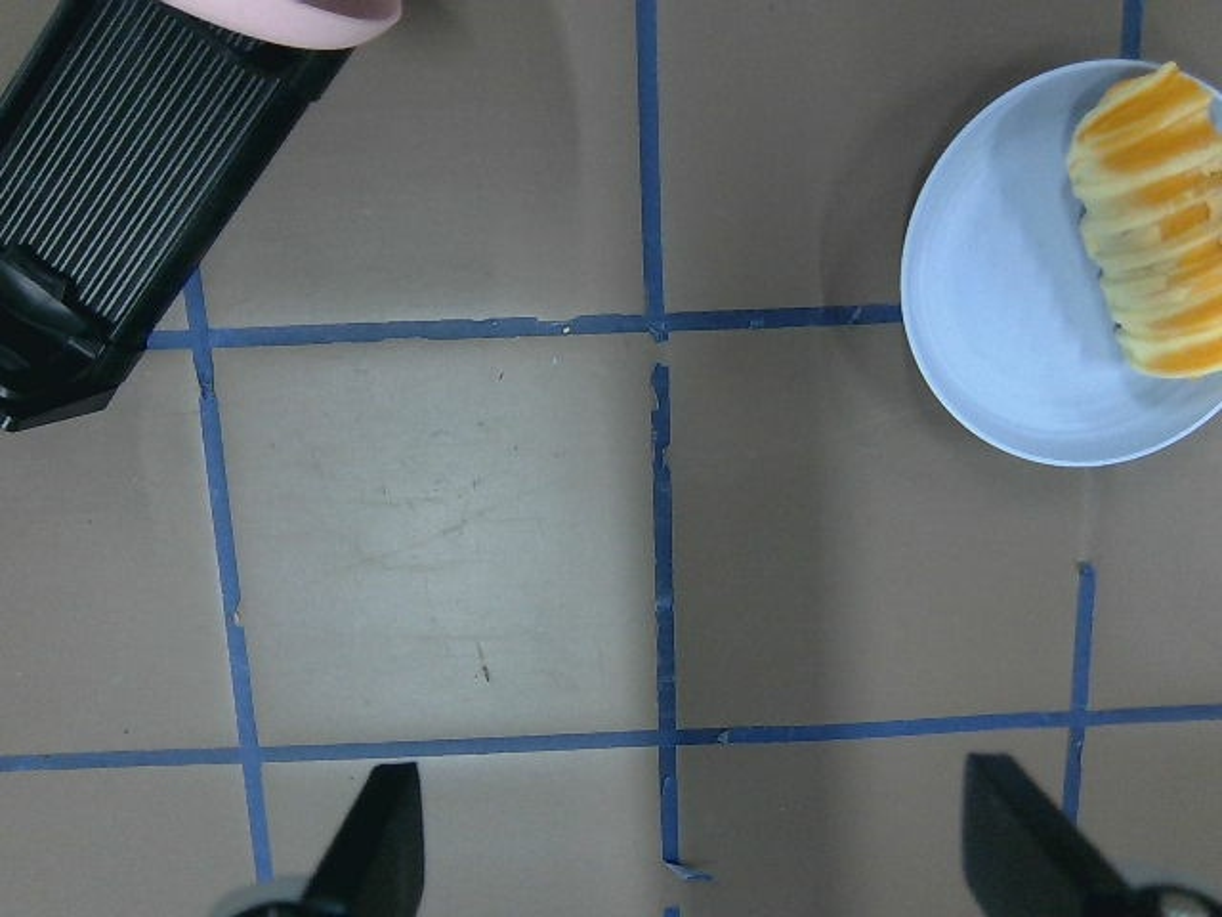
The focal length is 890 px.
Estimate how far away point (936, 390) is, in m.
0.447
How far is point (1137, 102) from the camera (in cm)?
40.6
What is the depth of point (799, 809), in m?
0.524
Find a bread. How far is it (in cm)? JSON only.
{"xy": [1156, 218], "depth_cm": 41.4}
